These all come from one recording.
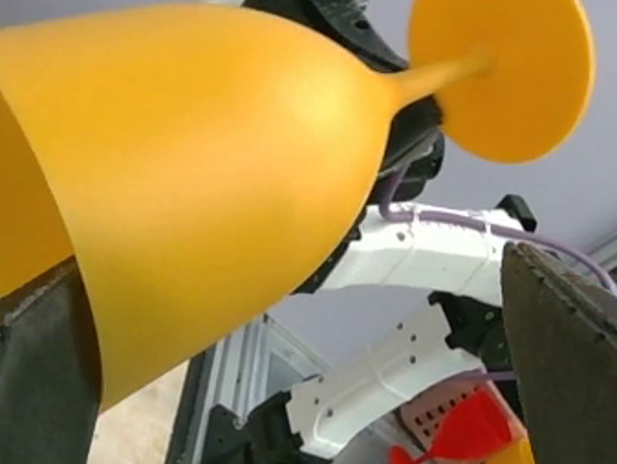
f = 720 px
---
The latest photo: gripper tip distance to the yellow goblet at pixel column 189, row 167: 31 millimeters
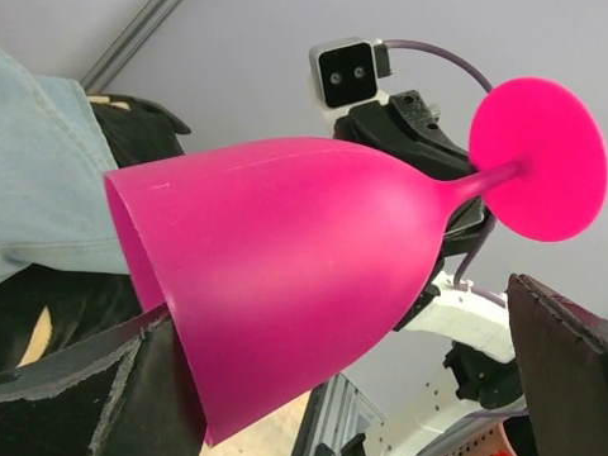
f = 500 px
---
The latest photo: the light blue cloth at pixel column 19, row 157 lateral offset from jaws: 320 millimeters to the left
